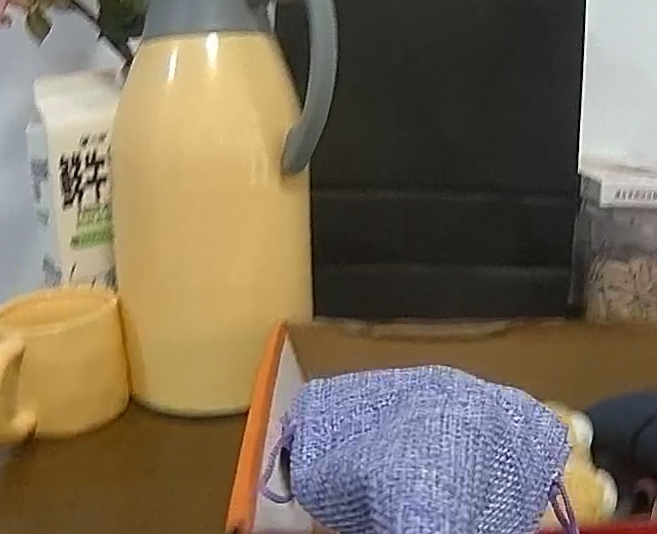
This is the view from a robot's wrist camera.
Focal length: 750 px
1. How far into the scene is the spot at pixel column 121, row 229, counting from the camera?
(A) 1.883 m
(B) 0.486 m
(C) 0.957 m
B
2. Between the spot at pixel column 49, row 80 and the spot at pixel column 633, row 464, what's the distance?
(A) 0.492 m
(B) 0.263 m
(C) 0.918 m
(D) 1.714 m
A
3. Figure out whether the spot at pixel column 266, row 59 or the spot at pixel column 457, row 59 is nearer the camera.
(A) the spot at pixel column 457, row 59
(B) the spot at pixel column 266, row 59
B
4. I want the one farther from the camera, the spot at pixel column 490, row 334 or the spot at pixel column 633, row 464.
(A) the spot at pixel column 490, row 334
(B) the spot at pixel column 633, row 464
A
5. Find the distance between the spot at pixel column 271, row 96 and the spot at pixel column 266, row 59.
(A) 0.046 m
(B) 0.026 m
B
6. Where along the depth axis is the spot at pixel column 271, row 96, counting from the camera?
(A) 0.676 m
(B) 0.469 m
B
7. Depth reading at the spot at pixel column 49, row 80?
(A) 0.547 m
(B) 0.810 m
A
